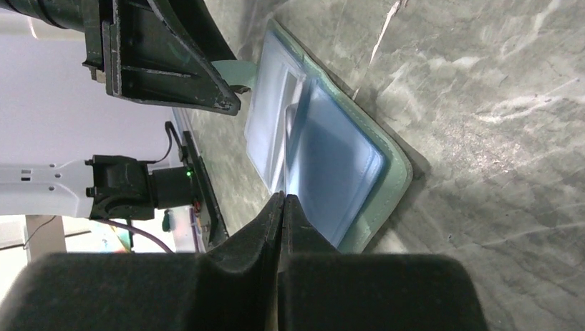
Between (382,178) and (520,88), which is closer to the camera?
(520,88)

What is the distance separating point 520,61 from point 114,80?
218 millimetres

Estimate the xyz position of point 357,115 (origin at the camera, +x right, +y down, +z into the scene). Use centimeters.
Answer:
(3.1, -2.3, 14.6)

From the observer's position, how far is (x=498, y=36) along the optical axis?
9.2 cm

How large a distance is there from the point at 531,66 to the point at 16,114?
78.4cm

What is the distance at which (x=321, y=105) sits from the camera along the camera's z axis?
0.544 ft

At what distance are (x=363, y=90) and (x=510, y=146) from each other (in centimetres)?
7.0

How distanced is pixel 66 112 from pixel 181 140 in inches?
10.15

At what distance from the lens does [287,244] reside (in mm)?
85

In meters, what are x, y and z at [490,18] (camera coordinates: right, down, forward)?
(0.061, -0.045, 0.093)

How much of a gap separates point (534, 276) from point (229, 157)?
302 millimetres

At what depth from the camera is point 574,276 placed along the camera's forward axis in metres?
0.083

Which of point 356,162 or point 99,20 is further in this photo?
point 99,20

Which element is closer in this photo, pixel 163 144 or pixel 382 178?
pixel 382 178

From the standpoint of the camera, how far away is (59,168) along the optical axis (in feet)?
1.278

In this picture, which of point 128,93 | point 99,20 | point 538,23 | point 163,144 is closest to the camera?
point 538,23

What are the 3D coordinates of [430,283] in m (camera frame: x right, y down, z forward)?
(0.014, 0.012, 0.031)

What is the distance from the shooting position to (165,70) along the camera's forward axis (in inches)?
8.21

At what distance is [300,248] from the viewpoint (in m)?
0.081

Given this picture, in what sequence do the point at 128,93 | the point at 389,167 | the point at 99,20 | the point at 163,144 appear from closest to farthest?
1. the point at 389,167
2. the point at 99,20
3. the point at 128,93
4. the point at 163,144

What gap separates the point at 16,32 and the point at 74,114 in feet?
0.941

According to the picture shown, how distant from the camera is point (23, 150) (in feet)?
2.113

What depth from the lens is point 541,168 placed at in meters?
0.086
